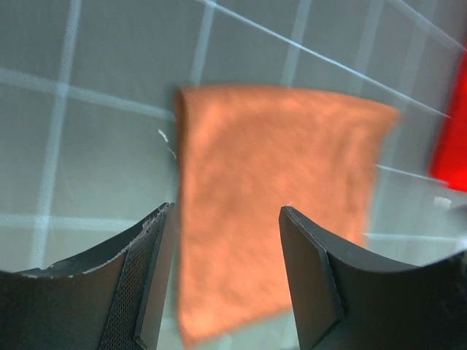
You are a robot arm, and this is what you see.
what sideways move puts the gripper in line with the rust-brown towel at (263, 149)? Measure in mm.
right: 37 mm
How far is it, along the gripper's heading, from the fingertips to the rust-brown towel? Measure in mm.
about 144 mm
